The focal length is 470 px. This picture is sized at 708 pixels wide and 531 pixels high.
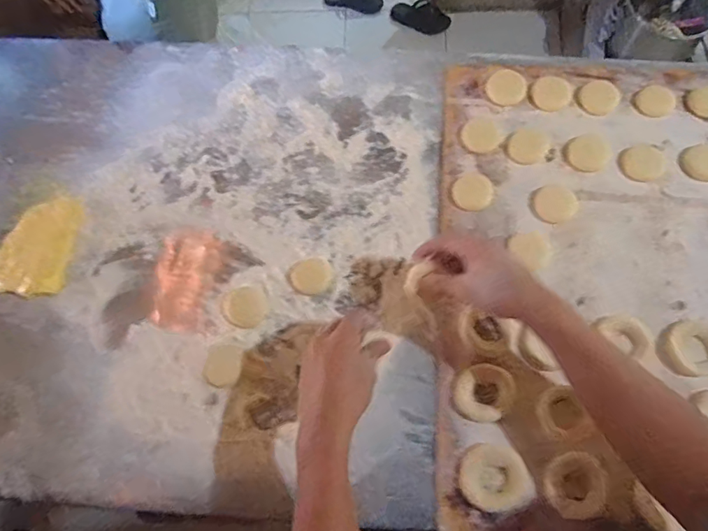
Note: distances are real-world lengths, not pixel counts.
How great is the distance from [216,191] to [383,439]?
0.394 meters

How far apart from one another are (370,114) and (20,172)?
0.495 meters

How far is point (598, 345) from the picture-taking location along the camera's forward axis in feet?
1.343

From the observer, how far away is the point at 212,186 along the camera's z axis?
65.8 cm

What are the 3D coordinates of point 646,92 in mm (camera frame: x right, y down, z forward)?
(402, -238, 611)

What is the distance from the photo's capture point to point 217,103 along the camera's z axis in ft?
2.293

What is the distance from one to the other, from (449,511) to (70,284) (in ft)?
1.754

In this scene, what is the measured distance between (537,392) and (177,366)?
42.1 centimetres

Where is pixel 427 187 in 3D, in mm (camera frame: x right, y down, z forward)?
(100, -105, 625)

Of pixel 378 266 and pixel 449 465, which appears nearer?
pixel 449 465

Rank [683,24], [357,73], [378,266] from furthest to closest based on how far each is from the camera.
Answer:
[683,24] → [357,73] → [378,266]

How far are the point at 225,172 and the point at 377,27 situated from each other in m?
1.424

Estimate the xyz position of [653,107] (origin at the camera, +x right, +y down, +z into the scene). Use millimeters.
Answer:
(409, -216, 606)

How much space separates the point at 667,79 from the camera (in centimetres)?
62.0

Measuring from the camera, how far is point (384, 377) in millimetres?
547

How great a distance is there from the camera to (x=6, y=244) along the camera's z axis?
0.644 metres

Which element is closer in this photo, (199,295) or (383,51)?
(199,295)

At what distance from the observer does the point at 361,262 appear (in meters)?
0.599

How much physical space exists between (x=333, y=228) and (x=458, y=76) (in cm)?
29.0

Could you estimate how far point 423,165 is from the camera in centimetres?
63.5

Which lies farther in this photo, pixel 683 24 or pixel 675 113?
pixel 683 24

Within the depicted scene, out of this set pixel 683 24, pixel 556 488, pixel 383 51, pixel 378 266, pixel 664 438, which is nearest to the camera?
pixel 664 438

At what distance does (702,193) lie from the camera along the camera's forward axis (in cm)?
56.5
